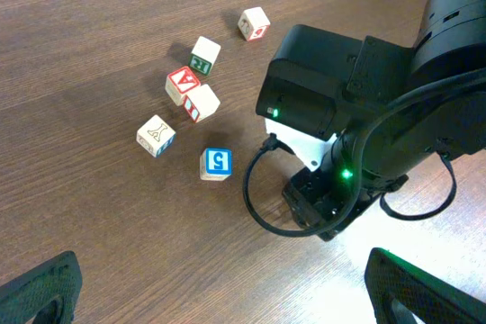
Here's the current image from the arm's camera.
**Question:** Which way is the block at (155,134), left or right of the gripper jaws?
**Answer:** left

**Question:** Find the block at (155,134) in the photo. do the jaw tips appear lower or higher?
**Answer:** lower

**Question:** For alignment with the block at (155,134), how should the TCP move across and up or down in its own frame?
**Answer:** 7.5 centimeters left / 4.0 centimeters down

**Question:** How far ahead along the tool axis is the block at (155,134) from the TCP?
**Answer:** roughly 22.8 centimeters

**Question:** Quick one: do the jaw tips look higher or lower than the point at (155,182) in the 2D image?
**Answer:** lower

